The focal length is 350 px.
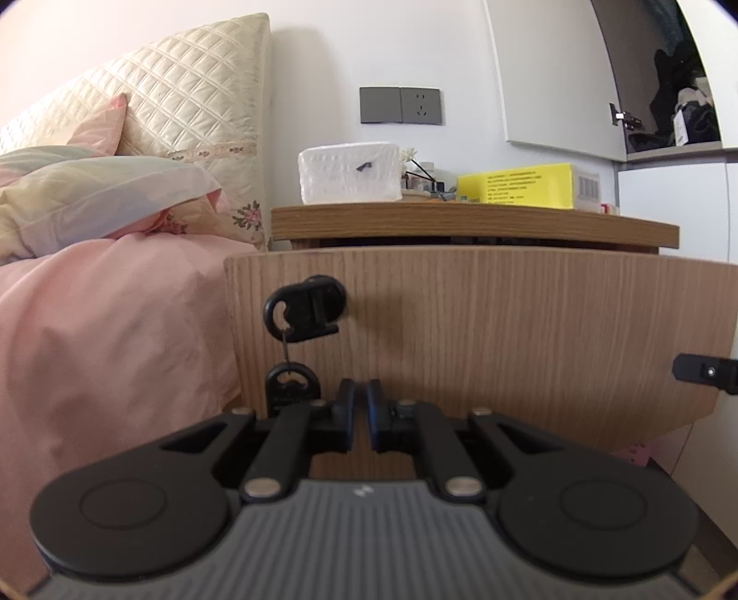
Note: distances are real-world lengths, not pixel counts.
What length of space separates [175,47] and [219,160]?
32.1 centimetres

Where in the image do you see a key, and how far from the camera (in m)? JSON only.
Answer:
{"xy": [305, 307], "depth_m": 0.138}

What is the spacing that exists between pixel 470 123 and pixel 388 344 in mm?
675

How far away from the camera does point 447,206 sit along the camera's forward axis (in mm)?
243

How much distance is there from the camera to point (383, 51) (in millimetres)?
604

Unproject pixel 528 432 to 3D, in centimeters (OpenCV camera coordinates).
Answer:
(4.3, 3.4, 8.0)

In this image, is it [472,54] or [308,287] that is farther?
[472,54]

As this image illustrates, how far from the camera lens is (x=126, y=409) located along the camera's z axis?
0.162 m

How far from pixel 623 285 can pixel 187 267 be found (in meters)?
0.364

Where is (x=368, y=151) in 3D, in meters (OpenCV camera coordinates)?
(0.002, -0.138, 0.283)

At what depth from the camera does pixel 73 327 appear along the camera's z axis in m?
0.142

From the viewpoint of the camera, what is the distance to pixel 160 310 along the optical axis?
0.776 ft

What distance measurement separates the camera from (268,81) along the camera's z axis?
0.585 meters

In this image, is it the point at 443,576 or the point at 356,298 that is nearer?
the point at 443,576

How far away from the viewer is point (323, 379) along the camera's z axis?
16.5 centimetres

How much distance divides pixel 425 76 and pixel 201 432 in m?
0.782

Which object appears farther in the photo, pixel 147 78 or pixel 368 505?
pixel 147 78

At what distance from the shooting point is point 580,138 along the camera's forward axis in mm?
622
